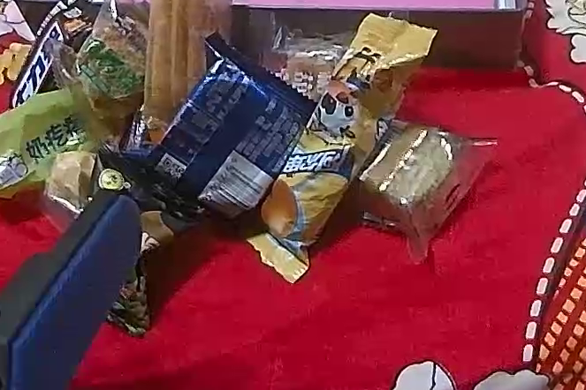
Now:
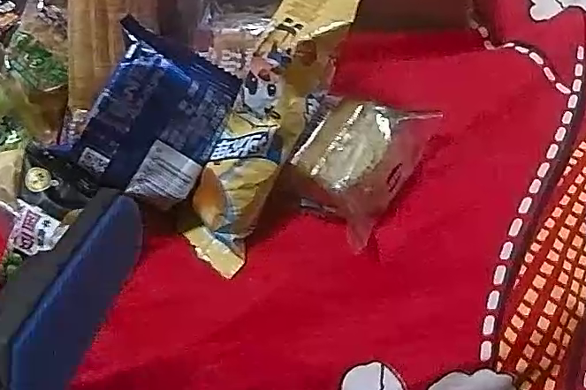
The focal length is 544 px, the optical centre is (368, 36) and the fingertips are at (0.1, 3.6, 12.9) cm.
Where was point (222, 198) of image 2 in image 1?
[293, 207]
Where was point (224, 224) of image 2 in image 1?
[292, 232]
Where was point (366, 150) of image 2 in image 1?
[430, 171]
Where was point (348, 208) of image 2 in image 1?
[411, 222]
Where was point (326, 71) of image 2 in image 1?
[397, 97]
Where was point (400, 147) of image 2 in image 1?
[458, 170]
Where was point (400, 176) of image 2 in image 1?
[457, 197]
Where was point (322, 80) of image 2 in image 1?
[392, 106]
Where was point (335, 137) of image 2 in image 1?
[402, 157]
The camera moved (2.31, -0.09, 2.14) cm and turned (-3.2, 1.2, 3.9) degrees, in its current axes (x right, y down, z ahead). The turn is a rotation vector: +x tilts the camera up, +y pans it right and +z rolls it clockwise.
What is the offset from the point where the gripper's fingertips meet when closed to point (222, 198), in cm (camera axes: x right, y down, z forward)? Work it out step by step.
Same point in image 1: (293, 207)
Lens distortion: too large to triangulate
Estimated depth: about 18.6 cm
Right of the camera: about -5.3 cm
Down from the camera: about 5.9 cm
From the fingertips = (right, down, depth) - fingertips = (-5.3, 5.9, 18.6) - (0.1, 3.6, 12.9) = (-5.4, 2.3, 5.7) cm
Is that point where the fingertips would close? no
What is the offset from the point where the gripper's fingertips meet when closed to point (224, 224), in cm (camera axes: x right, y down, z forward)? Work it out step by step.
Same point in image 1: (292, 232)
Lens distortion: too large to triangulate
Estimated depth: about 18.4 cm
Right of the camera: about -5.2 cm
Down from the camera: about 6.8 cm
From the fingertips = (right, down, depth) - fingertips = (-5.2, 6.8, 18.4) - (0.1, 3.6, 12.9) = (-5.3, 3.2, 5.5) cm
Is that point where the fingertips would close? no
